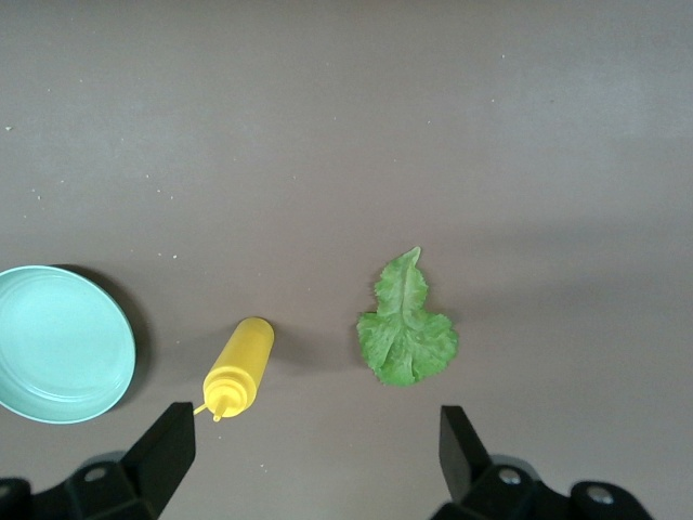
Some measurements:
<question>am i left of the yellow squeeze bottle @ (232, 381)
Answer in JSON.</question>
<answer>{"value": false}</answer>
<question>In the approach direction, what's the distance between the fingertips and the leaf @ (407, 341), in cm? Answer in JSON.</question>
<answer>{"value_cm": 33}</answer>
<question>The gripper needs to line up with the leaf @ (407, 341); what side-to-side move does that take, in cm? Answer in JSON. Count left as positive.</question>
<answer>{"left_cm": -8}</answer>
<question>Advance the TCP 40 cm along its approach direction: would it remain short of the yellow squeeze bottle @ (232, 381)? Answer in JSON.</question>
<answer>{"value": false}</answer>
